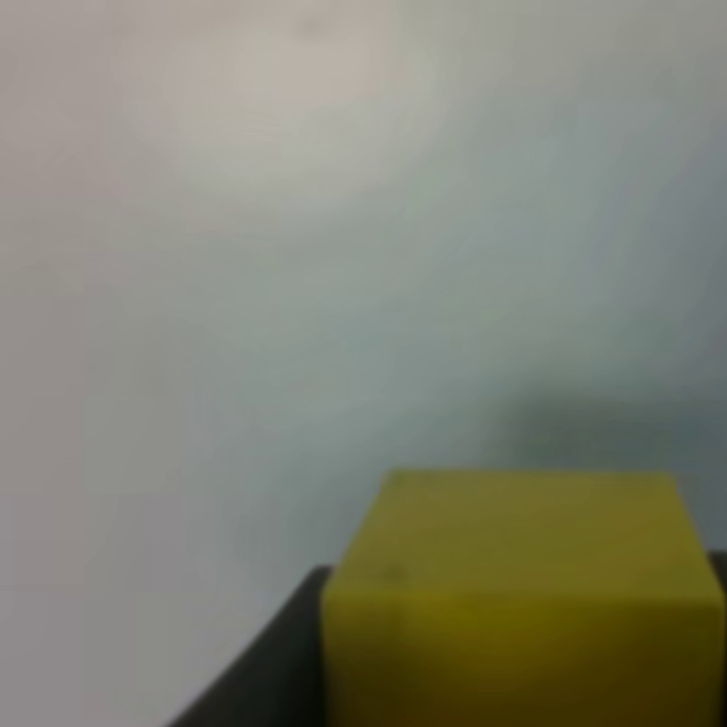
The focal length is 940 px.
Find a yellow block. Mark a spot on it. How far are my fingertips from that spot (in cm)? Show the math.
Where the fingertips would meet: pixel (501, 605), depth ≈ 12.0 cm
Yellow block: pixel (500, 605), depth ≈ 10.1 cm
Forward = object depth - fingertip depth = 10.1 - 12.0 = -1.9 cm
Right of the fingertips ≈ 0.0 cm
Down from the fingertips ≈ -0.5 cm
Straight-line distance = √(forward² + right² + down²) = √((-1.9)² + 0.0² + (-0.5)²) = 2.0 cm
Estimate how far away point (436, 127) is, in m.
0.170
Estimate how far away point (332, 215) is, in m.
0.174
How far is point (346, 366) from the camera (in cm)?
18.1
